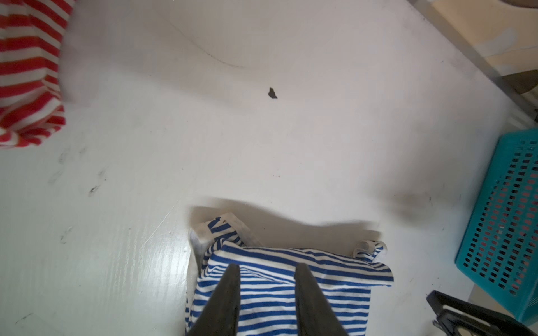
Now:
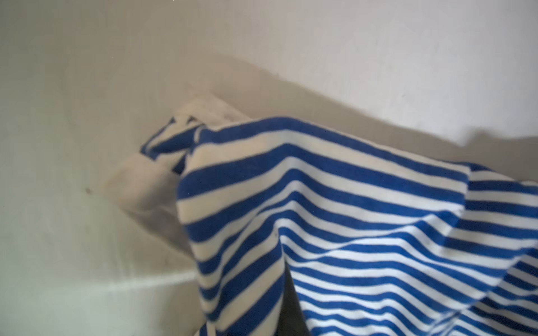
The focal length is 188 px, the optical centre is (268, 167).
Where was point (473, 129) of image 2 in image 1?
[335, 222]
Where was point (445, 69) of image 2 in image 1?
[323, 202]
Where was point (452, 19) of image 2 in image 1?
[324, 188]
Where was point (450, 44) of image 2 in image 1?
[324, 195]
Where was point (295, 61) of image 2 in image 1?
[276, 197]
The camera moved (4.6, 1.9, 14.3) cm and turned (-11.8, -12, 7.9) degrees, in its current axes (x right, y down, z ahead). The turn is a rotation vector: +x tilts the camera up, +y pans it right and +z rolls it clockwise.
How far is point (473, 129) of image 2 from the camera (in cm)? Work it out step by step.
In image 1: (335, 222)
Lens distortion: small
With the camera's turn undone = (335, 222) rotated by (11.8, 12, -7.9) degrees = (385, 172)
Disparity in x = 385 - 473 = -88 px
Pixels from centre = 385 - 268 = 117 px
Depth = (focal length * move right - pixels from centre * move ahead) / disparity = (188 * 4.6 - 117 * 14.3) / (-88) = (864.8 - 1673.1) / (-88) = -808.3 / (-88) = 9.2 cm
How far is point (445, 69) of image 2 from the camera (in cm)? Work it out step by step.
In image 1: (323, 202)
Lens distortion: small, but non-square pixels can throw off triangulation
Depth: about 7.9 cm
